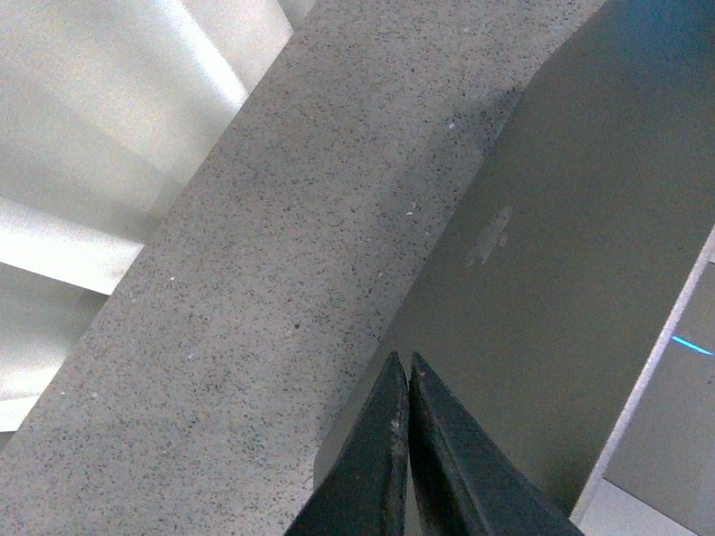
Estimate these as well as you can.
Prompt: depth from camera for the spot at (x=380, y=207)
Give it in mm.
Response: It's 322mm away.

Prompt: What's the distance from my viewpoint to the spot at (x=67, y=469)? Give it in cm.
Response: The camera is 33.1cm from the spot at (x=67, y=469).

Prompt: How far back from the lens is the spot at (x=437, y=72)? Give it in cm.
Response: Close to 34.1cm.

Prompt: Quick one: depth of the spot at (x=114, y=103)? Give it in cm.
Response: 31.9cm or so.

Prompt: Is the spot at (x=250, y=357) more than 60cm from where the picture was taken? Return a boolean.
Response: false

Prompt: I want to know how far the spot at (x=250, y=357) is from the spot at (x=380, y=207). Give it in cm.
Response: I'd say 14.2cm.

